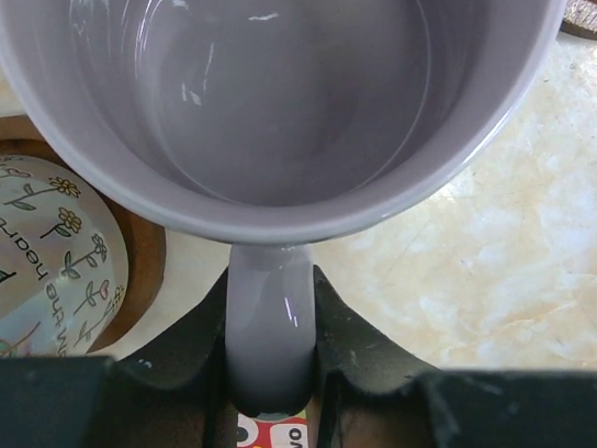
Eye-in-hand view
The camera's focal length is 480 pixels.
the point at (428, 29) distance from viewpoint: 12.3 centimetres.
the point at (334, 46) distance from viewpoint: 13.2 centimetres.
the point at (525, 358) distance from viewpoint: 21.5 centimetres.
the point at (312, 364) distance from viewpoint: 9.8 centimetres.
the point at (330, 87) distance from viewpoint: 13.4 centimetres.
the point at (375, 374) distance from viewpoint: 7.0 centimetres.
